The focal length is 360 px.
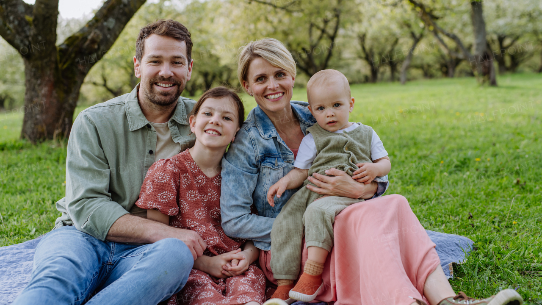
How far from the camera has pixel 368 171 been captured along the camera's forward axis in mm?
2486

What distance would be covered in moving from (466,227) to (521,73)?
3096 cm

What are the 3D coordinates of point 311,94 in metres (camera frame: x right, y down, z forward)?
(0.29, -0.42, 2.67)

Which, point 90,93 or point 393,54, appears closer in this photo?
point 90,93

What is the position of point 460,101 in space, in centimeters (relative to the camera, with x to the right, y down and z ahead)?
(557, -150, 1070)

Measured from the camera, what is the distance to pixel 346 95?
8.63 ft

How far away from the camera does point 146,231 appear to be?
2307mm

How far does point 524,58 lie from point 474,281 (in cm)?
3917

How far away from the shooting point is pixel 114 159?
2.63m

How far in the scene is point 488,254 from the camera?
2869 millimetres

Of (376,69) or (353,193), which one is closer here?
(353,193)

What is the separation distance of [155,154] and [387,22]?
20075mm

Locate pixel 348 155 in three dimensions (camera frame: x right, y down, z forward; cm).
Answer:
(55, 2, 255)

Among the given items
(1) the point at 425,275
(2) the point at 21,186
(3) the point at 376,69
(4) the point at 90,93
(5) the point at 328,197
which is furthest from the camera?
(3) the point at 376,69

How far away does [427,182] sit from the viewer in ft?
14.8

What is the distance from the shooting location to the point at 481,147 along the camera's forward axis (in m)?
5.64

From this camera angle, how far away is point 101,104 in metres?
2.76

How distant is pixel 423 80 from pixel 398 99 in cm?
1647

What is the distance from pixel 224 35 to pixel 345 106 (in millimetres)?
17080

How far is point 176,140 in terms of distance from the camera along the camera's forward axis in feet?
9.25

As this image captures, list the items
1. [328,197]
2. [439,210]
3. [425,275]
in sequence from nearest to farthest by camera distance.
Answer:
[425,275], [328,197], [439,210]

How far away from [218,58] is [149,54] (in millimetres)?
24791

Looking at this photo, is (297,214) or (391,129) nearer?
(297,214)
